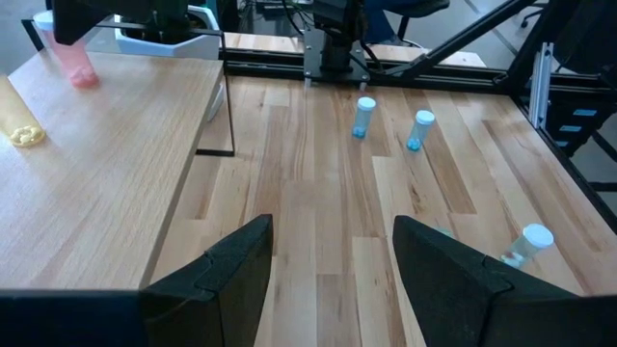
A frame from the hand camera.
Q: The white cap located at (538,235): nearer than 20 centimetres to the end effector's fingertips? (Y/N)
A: N
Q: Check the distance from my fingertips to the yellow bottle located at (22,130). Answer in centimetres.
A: ~27.1 centimetres
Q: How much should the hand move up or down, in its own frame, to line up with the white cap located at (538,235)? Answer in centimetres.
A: down by 11.7 centimetres
